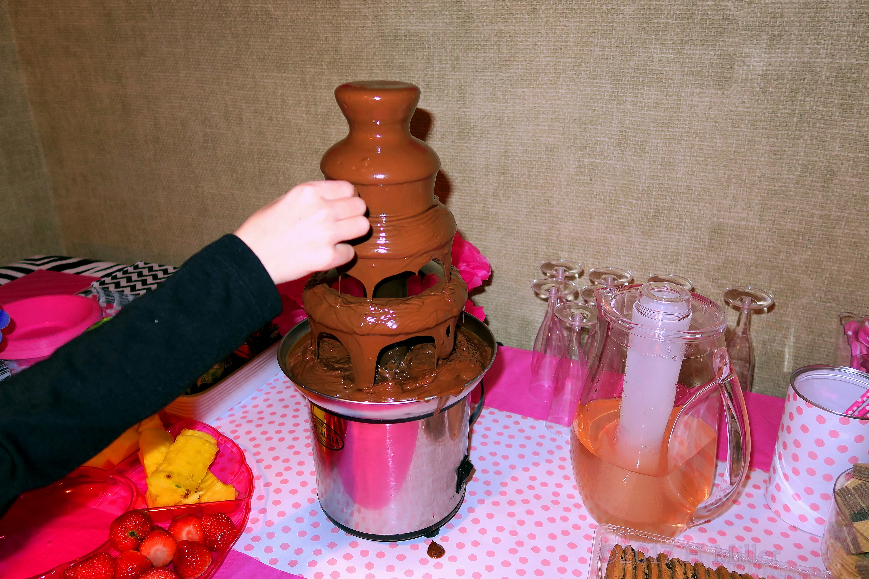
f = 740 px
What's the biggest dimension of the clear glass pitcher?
~237 mm
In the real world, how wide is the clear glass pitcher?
~158 mm
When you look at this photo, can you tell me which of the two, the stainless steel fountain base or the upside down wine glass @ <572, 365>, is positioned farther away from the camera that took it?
The upside down wine glass
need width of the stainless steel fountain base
~155 mm
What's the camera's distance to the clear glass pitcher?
~694 mm
